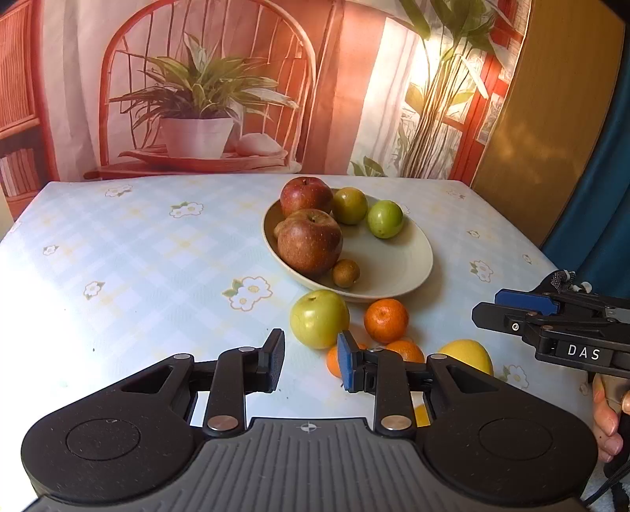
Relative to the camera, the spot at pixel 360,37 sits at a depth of 16.8 in.
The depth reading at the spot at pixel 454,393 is 2.6 in.
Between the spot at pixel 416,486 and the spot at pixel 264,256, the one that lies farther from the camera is the spot at pixel 264,256.
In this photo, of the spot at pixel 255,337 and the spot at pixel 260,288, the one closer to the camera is the spot at pixel 255,337.
